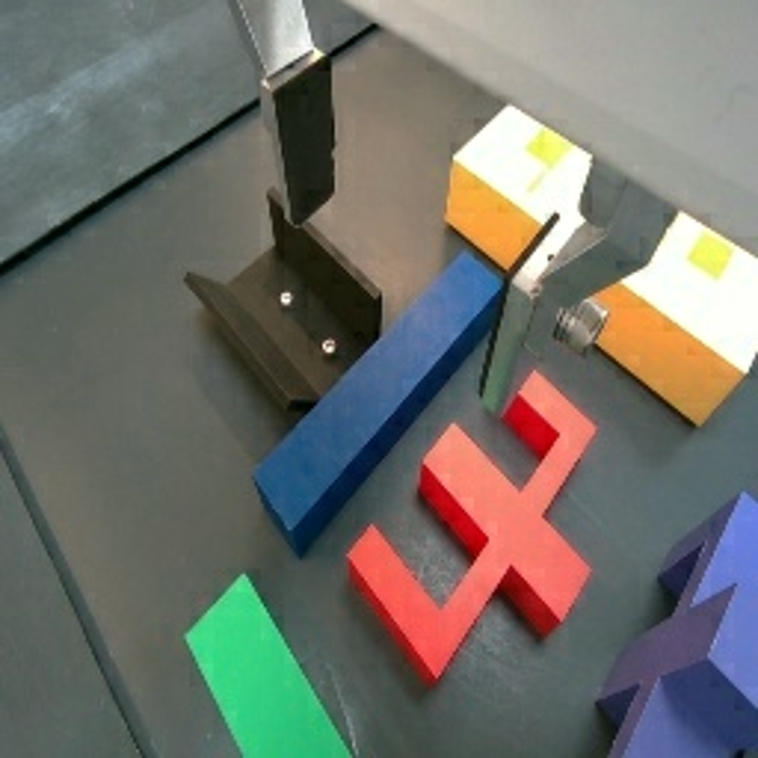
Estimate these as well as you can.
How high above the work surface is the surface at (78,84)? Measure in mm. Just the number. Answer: 20
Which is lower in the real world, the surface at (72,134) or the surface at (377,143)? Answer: surface at (377,143)
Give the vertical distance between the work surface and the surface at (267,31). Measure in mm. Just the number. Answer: 214
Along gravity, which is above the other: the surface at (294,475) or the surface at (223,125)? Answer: surface at (294,475)
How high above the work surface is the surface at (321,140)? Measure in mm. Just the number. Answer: 185
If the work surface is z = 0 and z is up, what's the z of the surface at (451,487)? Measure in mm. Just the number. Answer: 29
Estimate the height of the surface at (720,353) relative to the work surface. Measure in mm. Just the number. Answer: 53
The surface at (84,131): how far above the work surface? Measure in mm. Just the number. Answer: 20
